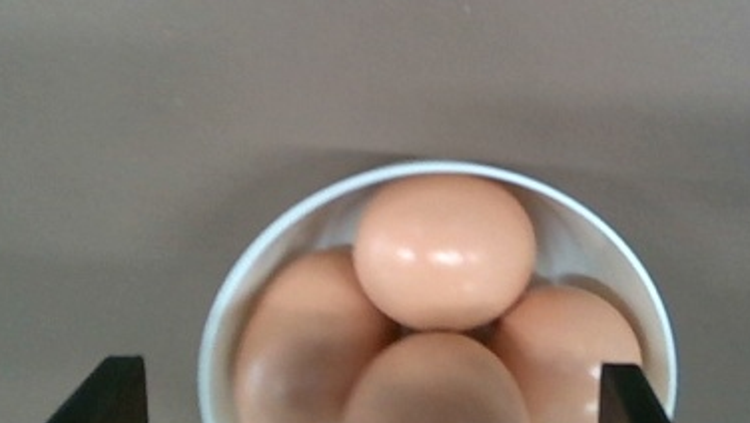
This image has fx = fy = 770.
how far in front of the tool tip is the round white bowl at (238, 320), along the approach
The round white bowl at (238, 320) is 3.3 centimetres ahead.

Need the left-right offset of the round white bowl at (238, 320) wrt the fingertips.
3.8 centimetres to the left to line up with the round white bowl at (238, 320).

